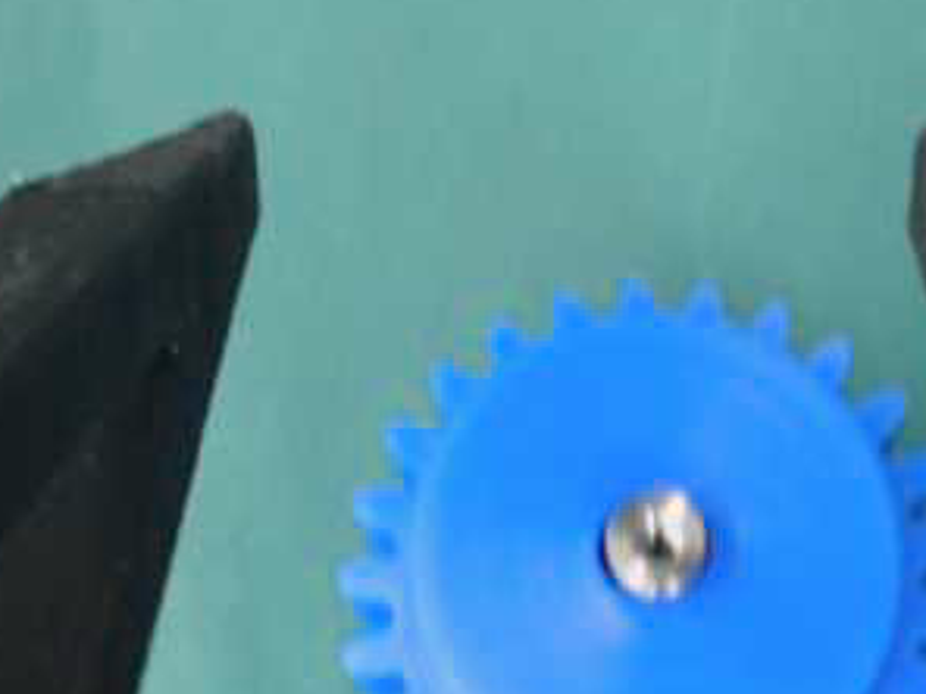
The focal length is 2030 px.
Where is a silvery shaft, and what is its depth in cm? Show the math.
Location: (658, 542)
Endpoints: (656, 489), (656, 601)
Apparent size = 601 - 489 = 112 px
Actual size ≈ 1.3 cm
Distance = focal length · actual size / apparent size = 2030 · 1.3 / 112 = 23.6 cm
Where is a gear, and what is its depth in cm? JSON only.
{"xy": [545, 583], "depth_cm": 24.0}
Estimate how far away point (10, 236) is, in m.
0.120
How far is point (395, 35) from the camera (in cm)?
32.6
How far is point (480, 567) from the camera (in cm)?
24.1
